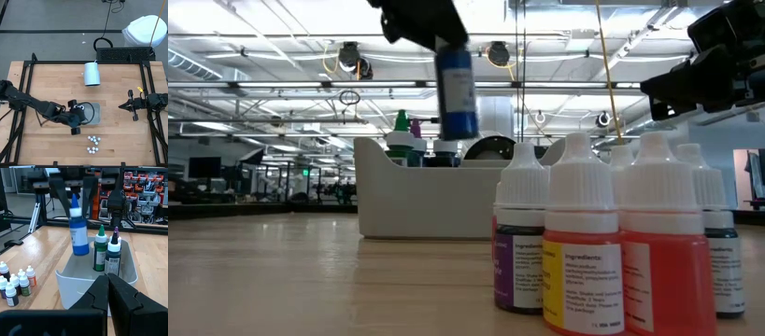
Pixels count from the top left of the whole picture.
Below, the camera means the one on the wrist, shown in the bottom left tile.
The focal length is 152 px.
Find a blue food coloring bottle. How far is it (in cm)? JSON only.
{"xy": [79, 234], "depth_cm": 29.8}
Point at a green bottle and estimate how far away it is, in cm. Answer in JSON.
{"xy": [100, 254], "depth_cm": 37.4}
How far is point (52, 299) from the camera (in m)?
0.30
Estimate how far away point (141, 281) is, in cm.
37.5
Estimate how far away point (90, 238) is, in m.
0.41
